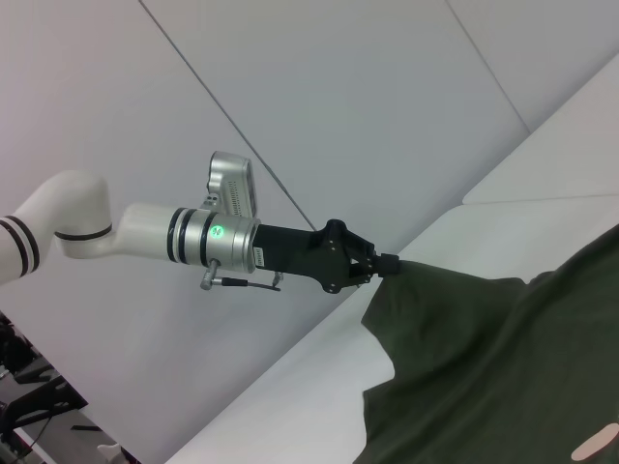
How far is pixel (338, 72) from me, looking through this camera?
Options: 47 cm | 90 cm | 24 cm | 13 cm
90 cm
Estimate the distance from the camera to pixel (591, 327).
Options: 45 cm | 21 cm | 95 cm
45 cm
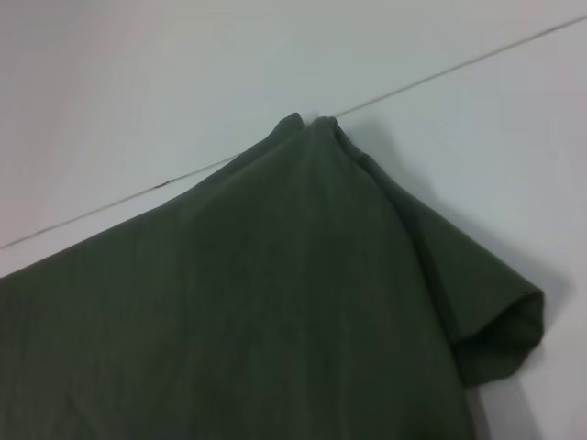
How far is pixel (24, 39) from me, looking through this camera?
Options: 34 cm | 63 cm
63 cm
Estimate the distance from the camera to pixel (327, 233).
Options: 13 cm | 27 cm
27 cm
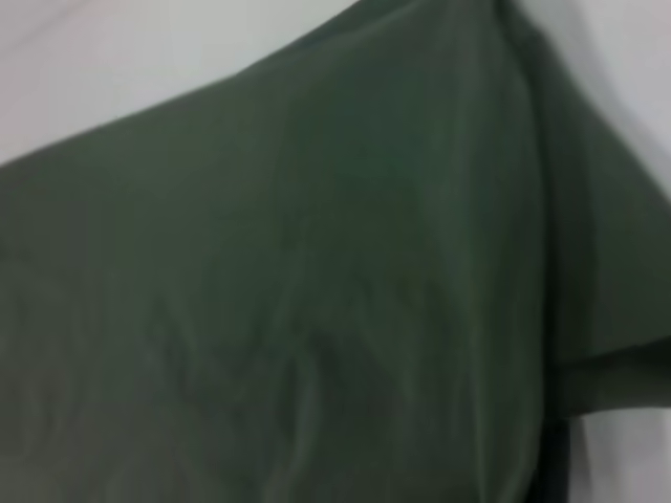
How far is pixel (26, 268) from me, looking through this camera?
Options: 64 cm | 40 cm | 165 cm | 102 cm
40 cm
Estimate the distance from the camera to pixel (30, 31).
Options: 47 cm | 72 cm
47 cm
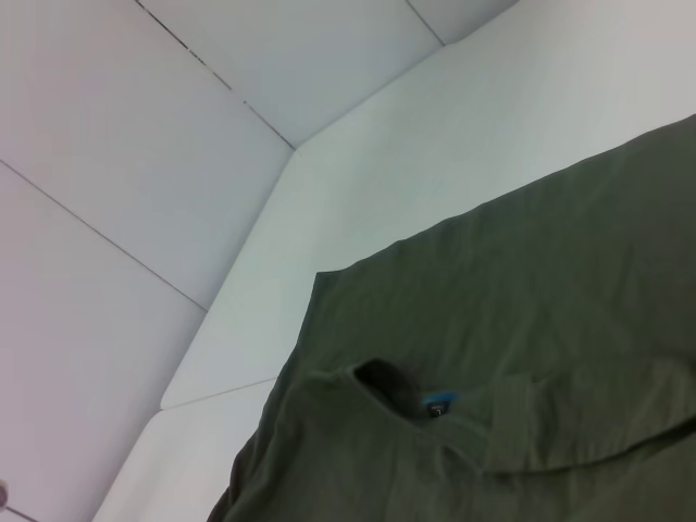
How far is pixel (412, 286) from me, looking through this camera?
Options: 65 cm | 103 cm
65 cm
Estimate the distance from the camera to pixel (385, 100).
Options: 111 cm | 340 cm | 194 cm | 63 cm
111 cm
